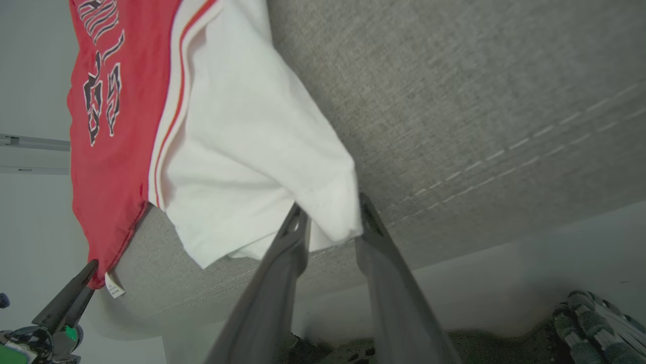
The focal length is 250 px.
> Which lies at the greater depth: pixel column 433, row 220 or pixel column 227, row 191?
pixel column 227, row 191
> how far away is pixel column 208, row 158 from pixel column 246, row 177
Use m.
0.024 m
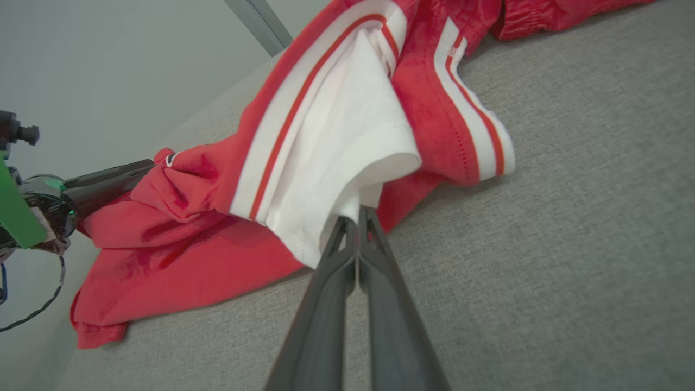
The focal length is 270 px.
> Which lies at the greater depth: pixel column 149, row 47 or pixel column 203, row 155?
pixel column 149, row 47
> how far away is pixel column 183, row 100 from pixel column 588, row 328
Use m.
0.830 m
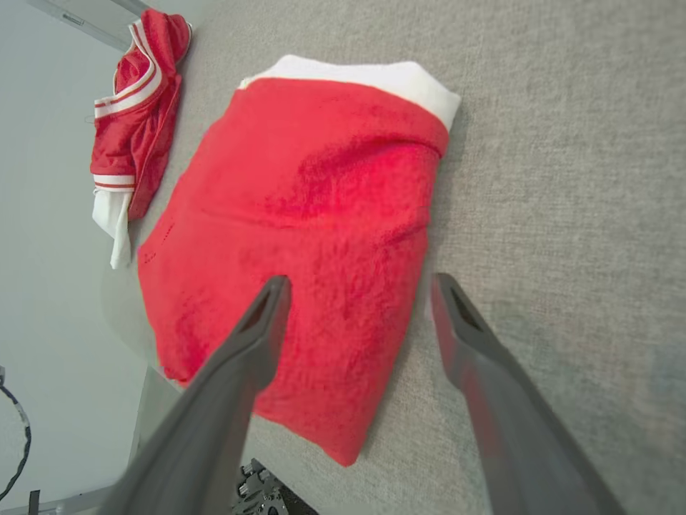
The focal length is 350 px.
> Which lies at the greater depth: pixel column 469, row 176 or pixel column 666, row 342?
pixel column 469, row 176
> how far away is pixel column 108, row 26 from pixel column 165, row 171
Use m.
0.767 m
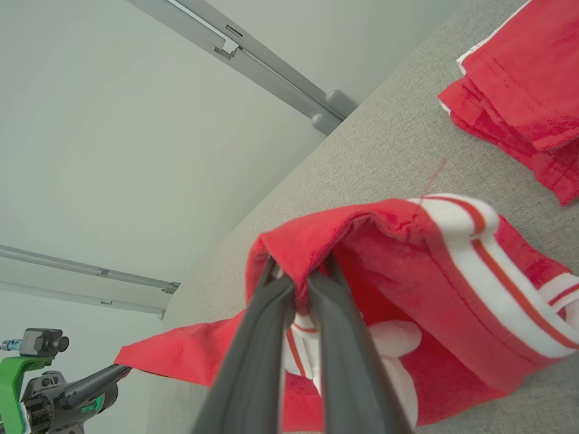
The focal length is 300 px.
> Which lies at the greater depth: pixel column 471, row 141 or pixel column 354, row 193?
pixel column 354, row 193
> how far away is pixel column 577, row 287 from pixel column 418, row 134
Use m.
0.169 m
